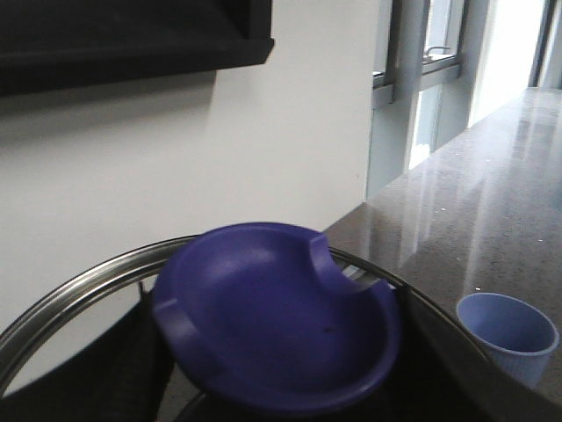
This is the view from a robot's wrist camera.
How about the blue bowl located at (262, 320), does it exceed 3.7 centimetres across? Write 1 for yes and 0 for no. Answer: 1
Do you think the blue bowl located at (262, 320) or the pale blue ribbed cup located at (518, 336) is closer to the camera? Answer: The blue bowl
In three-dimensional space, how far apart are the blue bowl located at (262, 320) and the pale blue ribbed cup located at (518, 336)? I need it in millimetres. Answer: About 393 millimetres
